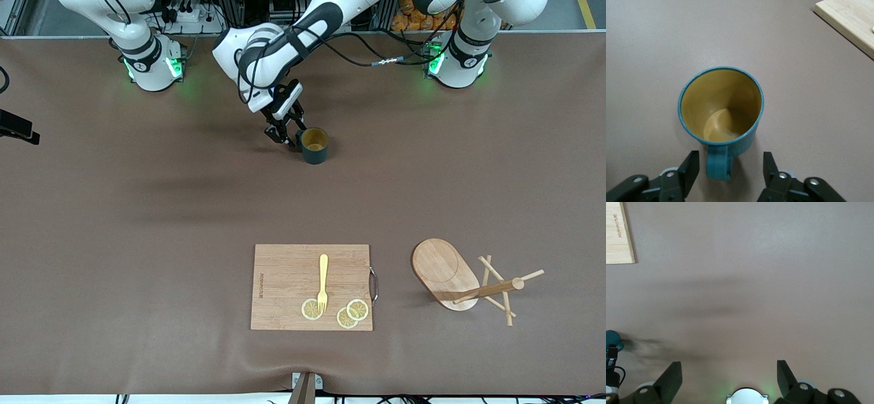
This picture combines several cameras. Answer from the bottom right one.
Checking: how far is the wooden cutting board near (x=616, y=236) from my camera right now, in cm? It's about 54.6 centimeters away.
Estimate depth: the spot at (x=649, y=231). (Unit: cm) It's about 54.9 centimeters away.
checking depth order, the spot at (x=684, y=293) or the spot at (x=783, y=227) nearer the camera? The spot at (x=783, y=227) is closest.
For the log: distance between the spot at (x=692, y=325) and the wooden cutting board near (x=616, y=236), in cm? 40.3 centimeters
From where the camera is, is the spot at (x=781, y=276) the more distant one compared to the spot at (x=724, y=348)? No.
